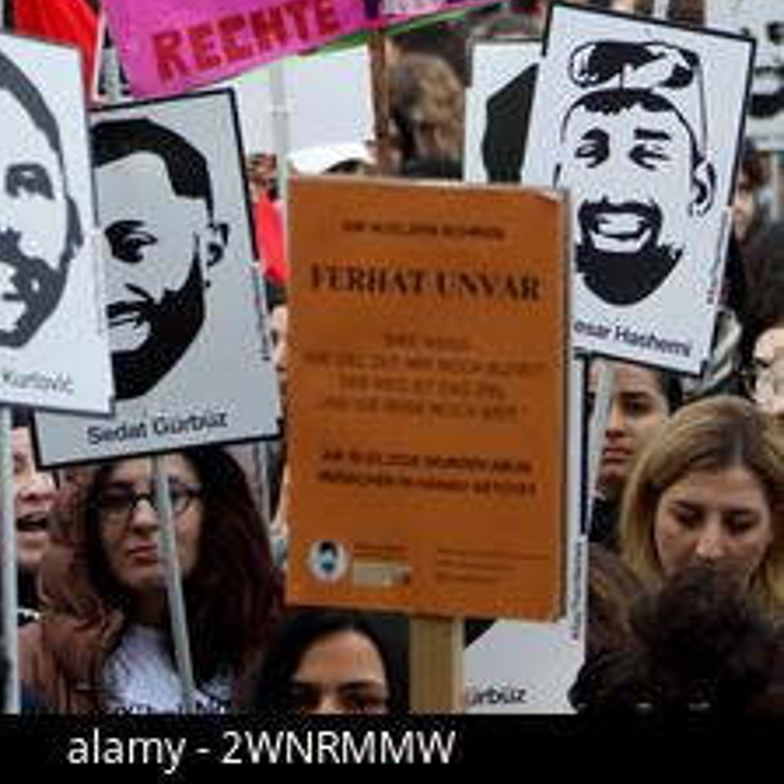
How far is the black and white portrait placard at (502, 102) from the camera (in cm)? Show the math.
Edges: (508, 38), (493, 184)
Actual span ≈ 27.8 cm
Span in the image = √((508 - 493)² + (184 - 38)²) = 147 px
Focal length ≈ 8040 px
Depth = focal length · actual span / span in the image = 8040 · 27.8 / 147 = 1520.5 cm
